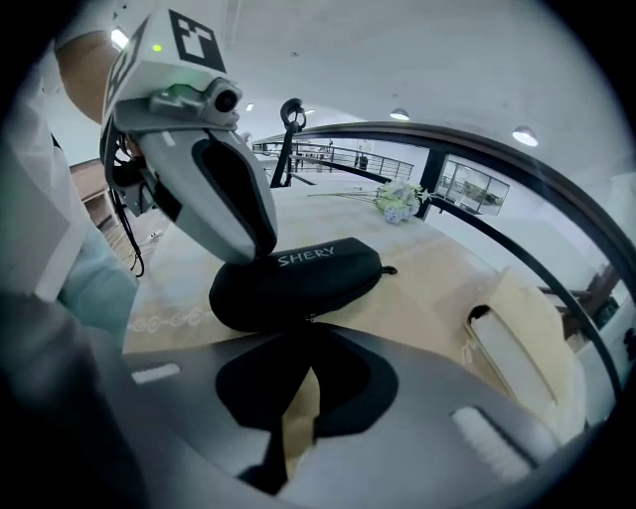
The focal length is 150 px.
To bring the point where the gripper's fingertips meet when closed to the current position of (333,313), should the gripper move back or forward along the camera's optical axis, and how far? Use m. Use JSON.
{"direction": "forward", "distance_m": 0.029}

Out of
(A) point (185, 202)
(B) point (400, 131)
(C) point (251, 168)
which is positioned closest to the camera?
(A) point (185, 202)

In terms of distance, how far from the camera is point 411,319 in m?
0.132

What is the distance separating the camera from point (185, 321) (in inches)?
4.16

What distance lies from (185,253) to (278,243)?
144 millimetres

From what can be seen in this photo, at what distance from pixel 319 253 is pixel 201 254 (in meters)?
0.174

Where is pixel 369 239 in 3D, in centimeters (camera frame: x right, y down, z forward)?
(9.3, -2.0, 25.4)

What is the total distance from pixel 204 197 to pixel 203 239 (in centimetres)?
2.1

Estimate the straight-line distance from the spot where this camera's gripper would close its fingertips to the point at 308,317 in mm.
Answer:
8

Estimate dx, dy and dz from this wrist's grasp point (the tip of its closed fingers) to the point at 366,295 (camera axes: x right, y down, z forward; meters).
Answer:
(0.062, -0.003, 0.049)

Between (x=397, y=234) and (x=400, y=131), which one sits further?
(x=400, y=131)

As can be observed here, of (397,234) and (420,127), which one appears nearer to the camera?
(397,234)

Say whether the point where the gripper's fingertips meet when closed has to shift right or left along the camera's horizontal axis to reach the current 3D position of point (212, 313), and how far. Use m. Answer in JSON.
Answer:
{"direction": "left", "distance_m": 0.091}

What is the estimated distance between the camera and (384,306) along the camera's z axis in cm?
14.5

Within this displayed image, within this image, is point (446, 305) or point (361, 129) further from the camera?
point (361, 129)

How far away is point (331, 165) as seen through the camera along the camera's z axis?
34.18 inches

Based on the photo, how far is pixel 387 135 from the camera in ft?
1.541

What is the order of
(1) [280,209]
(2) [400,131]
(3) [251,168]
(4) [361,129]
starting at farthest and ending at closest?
1. (4) [361,129]
2. (2) [400,131]
3. (1) [280,209]
4. (3) [251,168]

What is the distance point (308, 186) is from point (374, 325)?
502 millimetres

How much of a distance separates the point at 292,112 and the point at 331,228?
863mm

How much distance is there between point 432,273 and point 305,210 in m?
0.278

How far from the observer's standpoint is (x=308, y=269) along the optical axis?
0.390 ft

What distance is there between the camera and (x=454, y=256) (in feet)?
0.761

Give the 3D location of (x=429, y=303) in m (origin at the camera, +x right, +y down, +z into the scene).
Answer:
(0.135, 0.064, 0.147)

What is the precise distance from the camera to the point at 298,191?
1.499 ft

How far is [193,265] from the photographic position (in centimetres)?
16.3

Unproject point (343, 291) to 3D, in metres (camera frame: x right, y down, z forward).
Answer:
(0.023, 0.035, 0.122)
